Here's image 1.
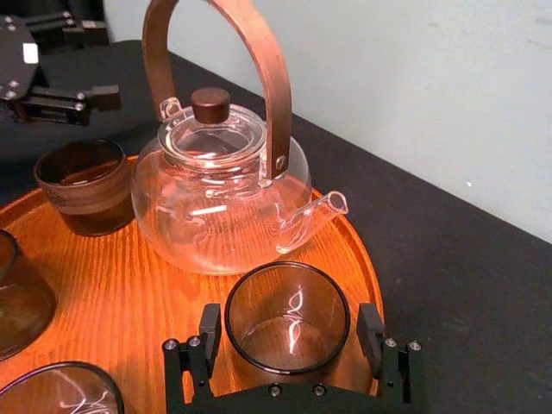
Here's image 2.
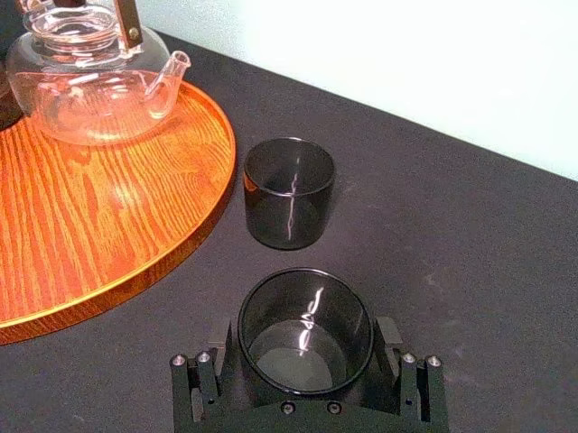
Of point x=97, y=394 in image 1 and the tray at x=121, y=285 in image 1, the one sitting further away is the tray at x=121, y=285 in image 1.
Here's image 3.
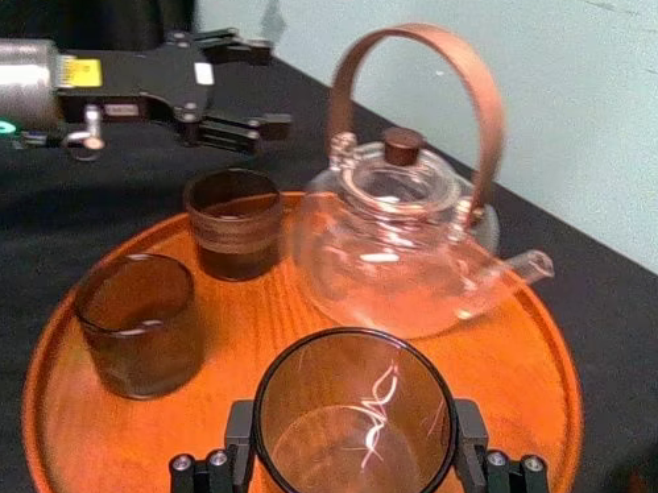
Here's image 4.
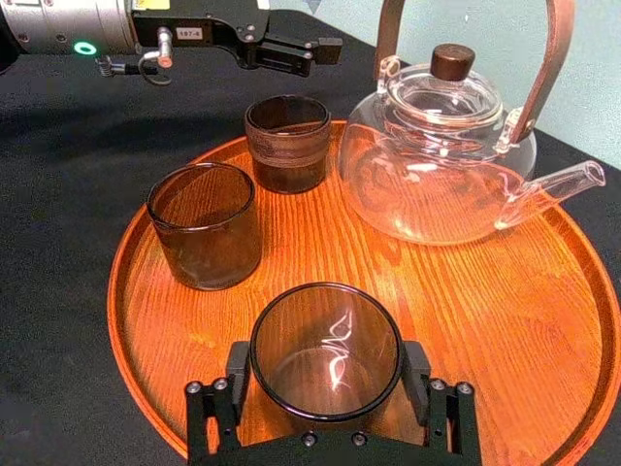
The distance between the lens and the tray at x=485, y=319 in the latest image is 0.241 m.
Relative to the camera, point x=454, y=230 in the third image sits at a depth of 0.314 m.
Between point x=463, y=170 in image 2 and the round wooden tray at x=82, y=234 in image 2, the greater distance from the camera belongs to point x=463, y=170 in image 2.
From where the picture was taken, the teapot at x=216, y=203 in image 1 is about 0.227 m away.
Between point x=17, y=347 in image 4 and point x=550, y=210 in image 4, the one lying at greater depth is point x=550, y=210 in image 4.
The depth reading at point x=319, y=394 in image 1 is 0.123 m.
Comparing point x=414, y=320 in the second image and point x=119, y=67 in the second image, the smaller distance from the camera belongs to point x=414, y=320 in the second image.
